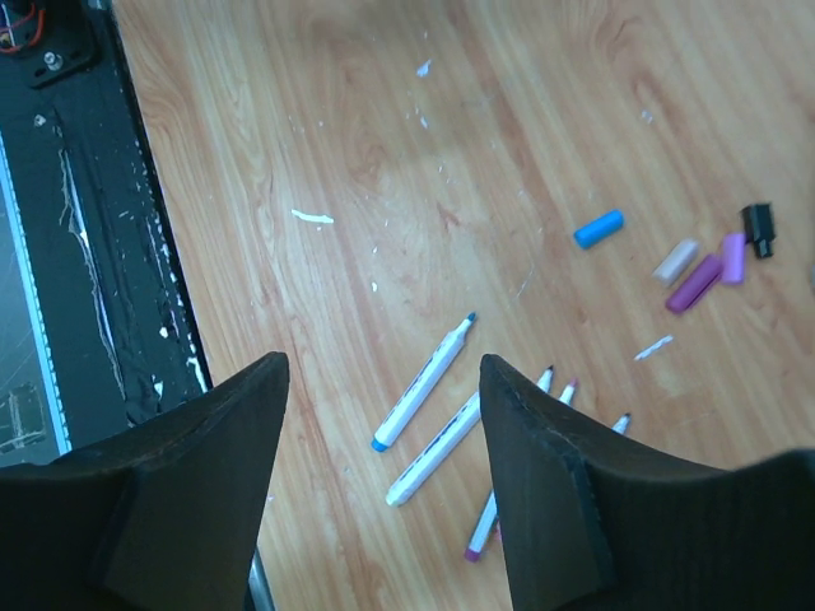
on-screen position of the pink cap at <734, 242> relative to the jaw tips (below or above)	Above
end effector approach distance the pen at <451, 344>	4.3 inches
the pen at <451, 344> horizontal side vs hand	Right
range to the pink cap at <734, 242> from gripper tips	10.5 inches
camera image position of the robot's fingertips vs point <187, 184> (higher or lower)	Lower
